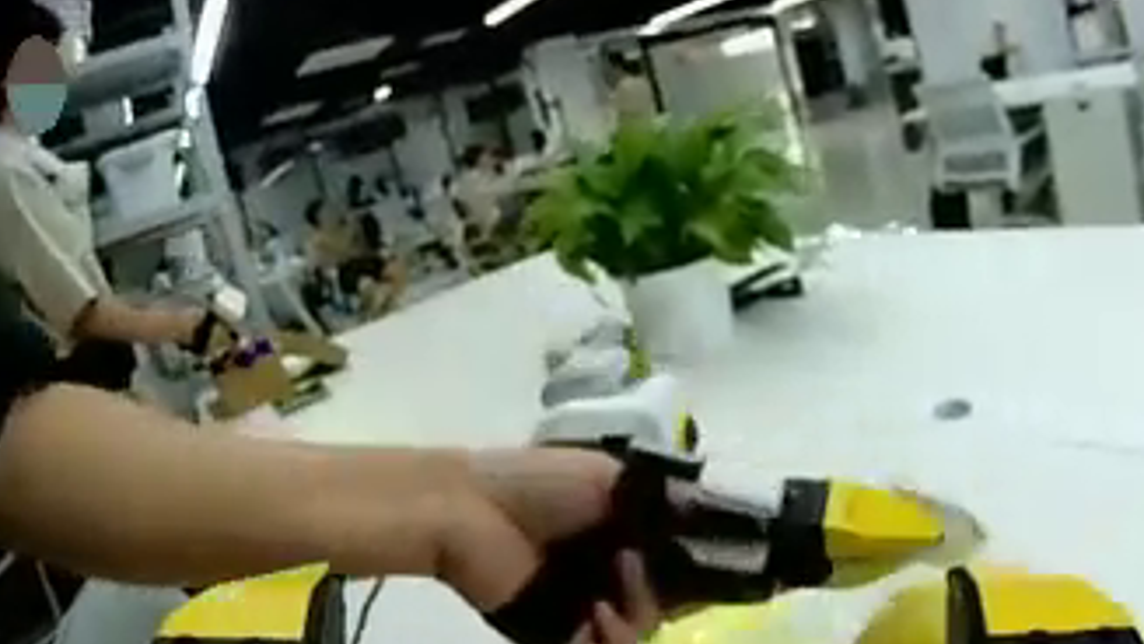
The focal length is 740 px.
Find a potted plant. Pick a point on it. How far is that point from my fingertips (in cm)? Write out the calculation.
Where the fingertips would meet: pixel (705, 556), depth ≈ 12.8 cm
Potted plant: pixel (680, 197), depth ≈ 92.9 cm
Forward = object depth - fingertip depth = 92.9 - 12.8 = 80.1 cm
Right of the fingertips ≈ 3.5 cm
Down from the fingertips ≈ -12.7 cm
Distance = √(forward² + right² + down²) = √(80.1² + 3.5² + (-12.7)²) = 81.2 cm
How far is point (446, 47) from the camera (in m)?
5.634
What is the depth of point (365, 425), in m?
1.071
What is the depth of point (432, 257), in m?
5.317
